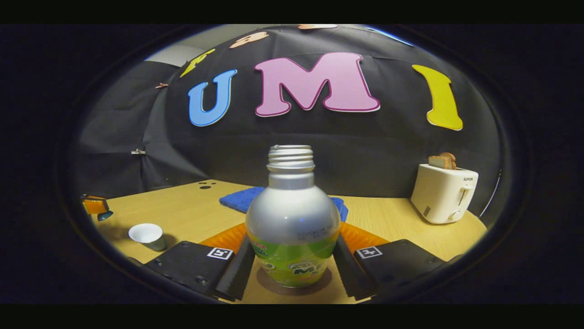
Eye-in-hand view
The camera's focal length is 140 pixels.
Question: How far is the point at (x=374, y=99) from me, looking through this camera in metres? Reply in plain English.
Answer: 0.278 meters from the camera.

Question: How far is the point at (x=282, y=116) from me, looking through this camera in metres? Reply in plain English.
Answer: 0.382 meters from the camera.

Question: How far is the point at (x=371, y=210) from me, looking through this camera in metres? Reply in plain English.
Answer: 0.283 meters from the camera.

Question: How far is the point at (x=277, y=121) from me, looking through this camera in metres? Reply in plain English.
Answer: 0.391 meters from the camera.

